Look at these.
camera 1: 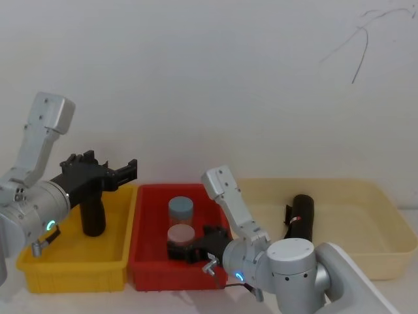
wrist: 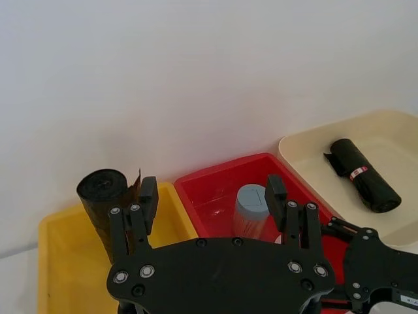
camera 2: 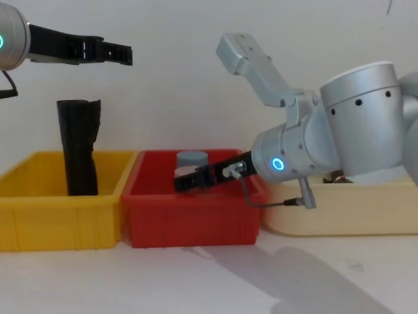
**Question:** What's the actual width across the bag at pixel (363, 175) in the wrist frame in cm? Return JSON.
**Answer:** {"value_cm": 4.9}

